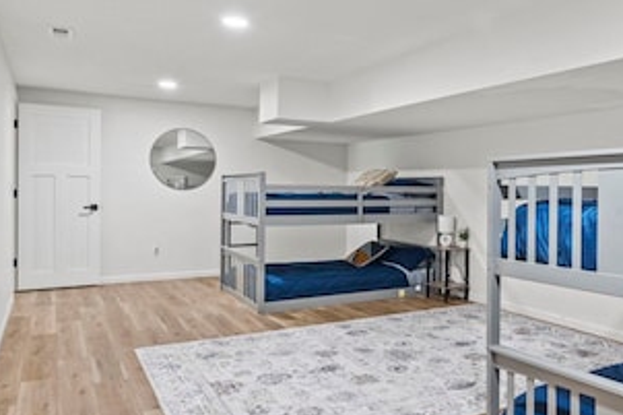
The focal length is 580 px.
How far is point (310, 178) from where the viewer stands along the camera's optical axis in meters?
8.14

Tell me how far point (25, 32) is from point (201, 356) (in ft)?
8.43

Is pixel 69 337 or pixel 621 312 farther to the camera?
pixel 69 337

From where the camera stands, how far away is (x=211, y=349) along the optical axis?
4241 millimetres

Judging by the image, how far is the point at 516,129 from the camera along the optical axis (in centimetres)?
496

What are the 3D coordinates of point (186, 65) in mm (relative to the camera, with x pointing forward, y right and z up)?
(5317, -981, 1211)

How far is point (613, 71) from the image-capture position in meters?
2.82

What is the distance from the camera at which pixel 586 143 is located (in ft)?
13.8

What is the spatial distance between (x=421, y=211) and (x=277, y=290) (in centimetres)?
168

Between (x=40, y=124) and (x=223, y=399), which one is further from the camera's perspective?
(x=40, y=124)

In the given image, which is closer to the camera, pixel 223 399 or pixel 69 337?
pixel 223 399

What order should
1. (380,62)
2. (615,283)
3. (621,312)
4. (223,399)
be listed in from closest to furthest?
(615,283) → (223,399) → (621,312) → (380,62)

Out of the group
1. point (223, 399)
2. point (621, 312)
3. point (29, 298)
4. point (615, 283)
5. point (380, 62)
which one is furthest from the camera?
point (29, 298)

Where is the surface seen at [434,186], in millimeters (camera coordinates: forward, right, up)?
(6041, 1334, 222)

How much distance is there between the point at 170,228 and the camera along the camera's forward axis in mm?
7571

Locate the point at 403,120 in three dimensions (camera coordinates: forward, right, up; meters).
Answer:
(5.35, 0.88, 0.81)

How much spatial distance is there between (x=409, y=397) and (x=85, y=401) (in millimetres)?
1699

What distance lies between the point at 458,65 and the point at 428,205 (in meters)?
2.40

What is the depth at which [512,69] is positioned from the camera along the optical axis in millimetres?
3311

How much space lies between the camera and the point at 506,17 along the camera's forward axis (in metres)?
3.34

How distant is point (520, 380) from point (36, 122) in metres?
5.80

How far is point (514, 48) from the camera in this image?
130 inches

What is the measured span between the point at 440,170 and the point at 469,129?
0.64m
